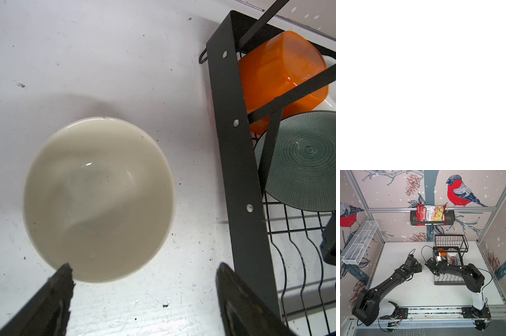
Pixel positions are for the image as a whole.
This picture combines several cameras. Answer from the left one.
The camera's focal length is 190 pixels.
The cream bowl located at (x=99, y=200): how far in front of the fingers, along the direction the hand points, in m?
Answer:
approximately 0.103 m
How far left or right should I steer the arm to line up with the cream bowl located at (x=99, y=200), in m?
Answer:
0.044 m left
